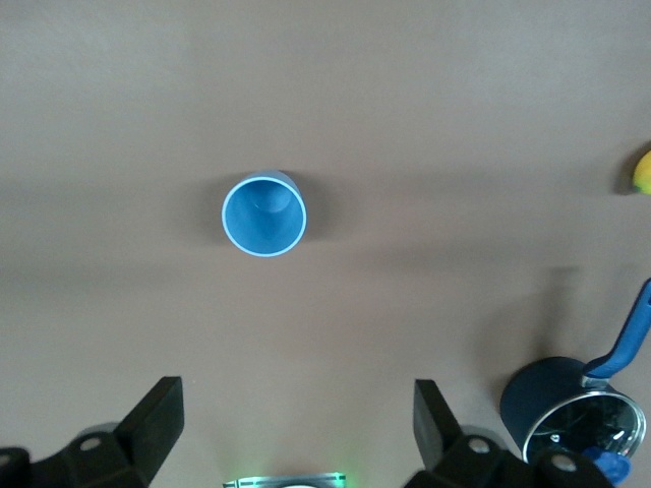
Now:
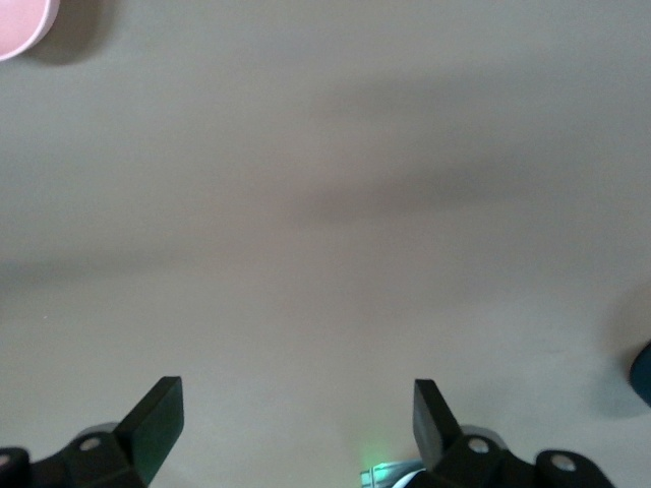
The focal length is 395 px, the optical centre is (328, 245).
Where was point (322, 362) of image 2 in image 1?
[181, 353]
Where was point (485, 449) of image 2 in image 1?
on the gripper
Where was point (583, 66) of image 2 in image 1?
[418, 88]
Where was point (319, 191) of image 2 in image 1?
[174, 176]
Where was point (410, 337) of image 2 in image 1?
[269, 336]
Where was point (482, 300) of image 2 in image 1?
[340, 306]
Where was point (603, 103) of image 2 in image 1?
[441, 124]
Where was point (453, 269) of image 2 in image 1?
[308, 270]
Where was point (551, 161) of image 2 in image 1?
[397, 173]
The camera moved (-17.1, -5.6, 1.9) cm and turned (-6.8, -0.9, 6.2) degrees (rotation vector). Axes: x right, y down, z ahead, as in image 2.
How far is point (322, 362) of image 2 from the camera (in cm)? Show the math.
Match in image 1: (181, 353)
Lens distortion: small
With the camera's turn undone = (181, 353) rotated by (6.8, 0.9, -6.2) degrees = (201, 318)
Parallax in x = 201 - 322 = -121 px
Pixels from centre = 201 - 328 = -127 px
Depth = (focal length * move right - pixels from centre * move ahead) / parallax = (395 * (-17.1) - (-127) * 1.9) / (-121) = (-6754.5 - (-241.3)) / (-121) = -6513.2 / (-121) = 53.8 cm
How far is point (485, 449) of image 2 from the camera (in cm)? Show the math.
Match in image 1: it moves with the camera, so can't triangulate
Depth ≈ 10.1 cm
